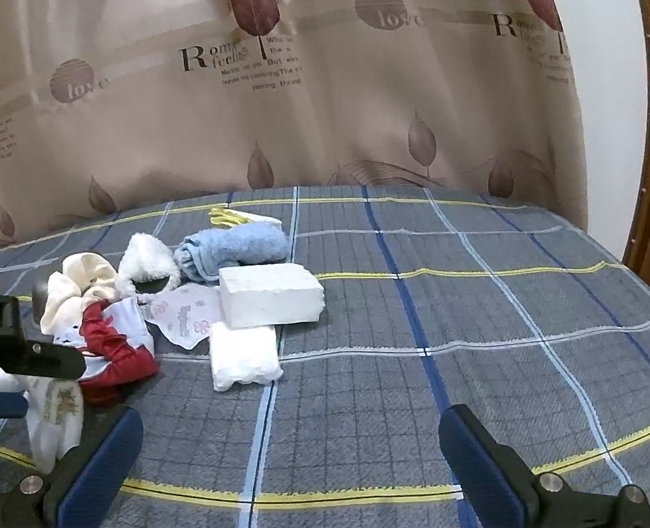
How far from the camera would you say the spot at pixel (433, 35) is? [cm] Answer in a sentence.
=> Measured from the camera, the spot at pixel (433, 35) is 44.8cm away.
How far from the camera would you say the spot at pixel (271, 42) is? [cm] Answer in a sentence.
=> Measured from the camera, the spot at pixel (271, 42) is 40.6cm away.
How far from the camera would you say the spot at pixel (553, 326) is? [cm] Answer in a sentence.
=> Measured from the camera, the spot at pixel (553, 326) is 24.8cm away.
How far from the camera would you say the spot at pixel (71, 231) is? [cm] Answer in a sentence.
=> Measured from the camera, the spot at pixel (71, 231) is 51.8cm away.
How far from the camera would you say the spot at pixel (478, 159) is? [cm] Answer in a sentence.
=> Measured from the camera, the spot at pixel (478, 159) is 55.1cm away.
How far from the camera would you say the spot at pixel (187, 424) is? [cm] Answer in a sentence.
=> Measured from the camera, the spot at pixel (187, 424) is 17.9cm away.
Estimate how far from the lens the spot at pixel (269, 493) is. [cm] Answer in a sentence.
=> The spot at pixel (269, 493) lies at roughly 14.0cm from the camera.
